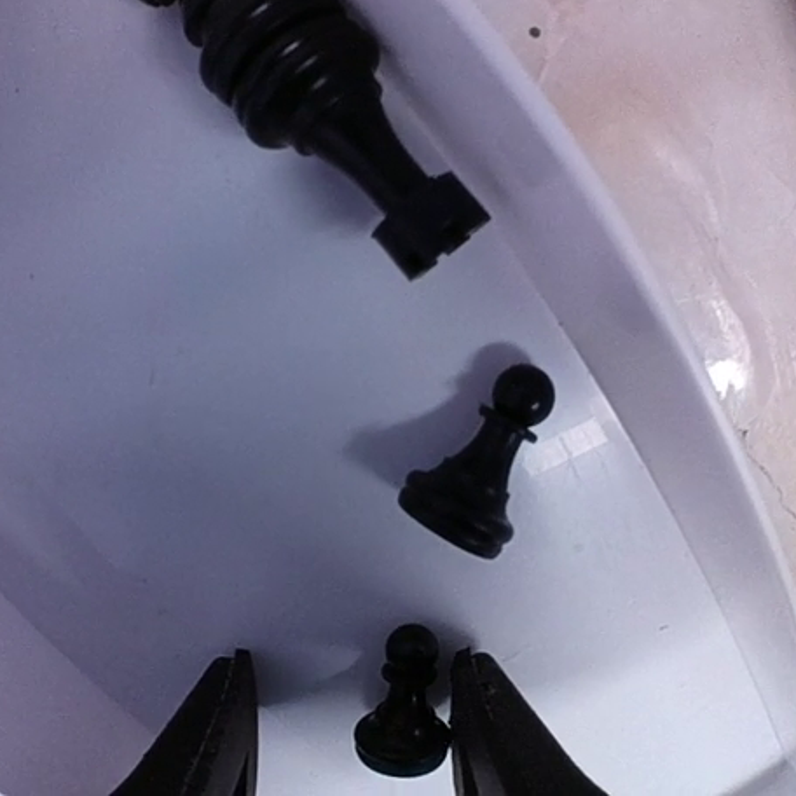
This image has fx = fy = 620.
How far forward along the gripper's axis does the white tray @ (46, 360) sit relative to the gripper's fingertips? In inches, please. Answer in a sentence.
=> The approach depth from the fingertips to the white tray @ (46, 360) is about 0.5 inches.
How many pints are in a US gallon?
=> Eight pints
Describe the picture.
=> Black chess pieces sit in a pale, curved-edged tray, with a gripper's two fingers on either side of one of them.
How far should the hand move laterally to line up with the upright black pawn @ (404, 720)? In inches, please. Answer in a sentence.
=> With respect to the gripper tips, the lateral displacement of the upright black pawn @ (404, 720) is 0.3 inches right.
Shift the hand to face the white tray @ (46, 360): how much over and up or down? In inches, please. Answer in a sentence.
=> Aligning the claw with the white tray @ (46, 360) in the end effector's frame takes 1.7 inches left and 2.1 inches up.
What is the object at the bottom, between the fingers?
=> It is a chess pawn.
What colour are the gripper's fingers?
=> The gripper's fingers are black.
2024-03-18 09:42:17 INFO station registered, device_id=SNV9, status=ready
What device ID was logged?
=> The logged device ID is SNV9.
